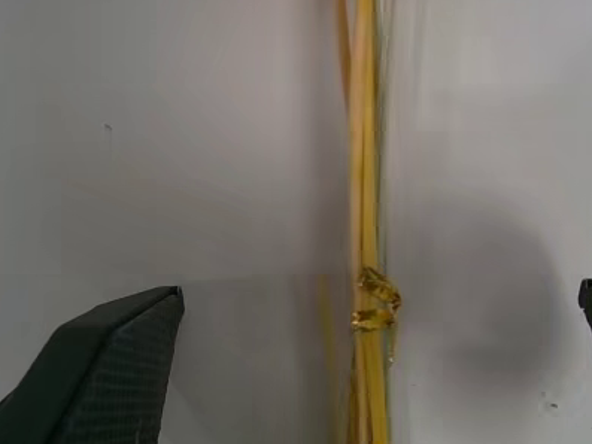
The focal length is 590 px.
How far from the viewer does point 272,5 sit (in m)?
0.11

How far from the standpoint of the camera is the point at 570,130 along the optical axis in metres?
0.11

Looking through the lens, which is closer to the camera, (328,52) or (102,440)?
(102,440)

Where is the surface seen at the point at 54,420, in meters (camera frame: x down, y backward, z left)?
(0.021, -0.062, 0.025)

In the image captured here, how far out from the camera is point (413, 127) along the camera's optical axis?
108 millimetres

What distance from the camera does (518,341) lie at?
0.10 meters

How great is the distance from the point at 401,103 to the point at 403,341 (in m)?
0.04

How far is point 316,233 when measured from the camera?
10.6 cm

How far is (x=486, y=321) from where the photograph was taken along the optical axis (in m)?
0.10

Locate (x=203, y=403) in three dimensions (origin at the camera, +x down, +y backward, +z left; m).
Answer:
(0.032, -0.102, 0.016)

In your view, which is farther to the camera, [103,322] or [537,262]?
[537,262]

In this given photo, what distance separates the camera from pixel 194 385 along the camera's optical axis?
103 millimetres

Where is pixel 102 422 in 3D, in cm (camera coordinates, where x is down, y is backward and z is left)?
(2.4, -7.0, 2.3)

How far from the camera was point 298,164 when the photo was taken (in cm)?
10.6

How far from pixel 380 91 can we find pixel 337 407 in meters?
0.06

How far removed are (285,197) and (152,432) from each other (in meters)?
0.04

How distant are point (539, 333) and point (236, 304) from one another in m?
0.06

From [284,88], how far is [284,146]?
0.01 metres

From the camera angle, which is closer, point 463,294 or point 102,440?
point 102,440

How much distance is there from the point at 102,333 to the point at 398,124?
63 millimetres

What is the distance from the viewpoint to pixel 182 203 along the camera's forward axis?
0.11m
